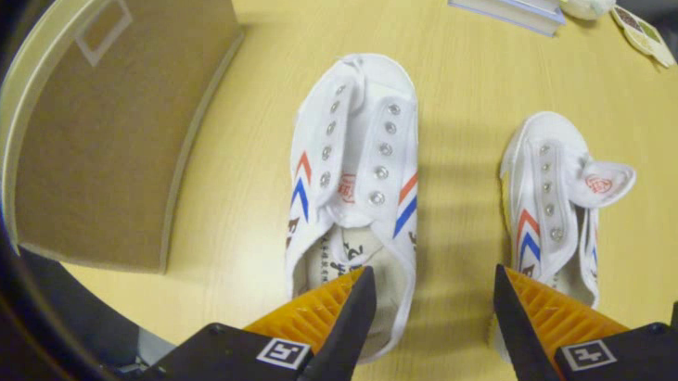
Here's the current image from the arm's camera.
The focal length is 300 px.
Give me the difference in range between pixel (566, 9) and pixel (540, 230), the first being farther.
11.8cm
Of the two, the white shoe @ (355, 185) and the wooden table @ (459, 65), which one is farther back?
the wooden table
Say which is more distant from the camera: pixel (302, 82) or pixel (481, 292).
pixel (302, 82)
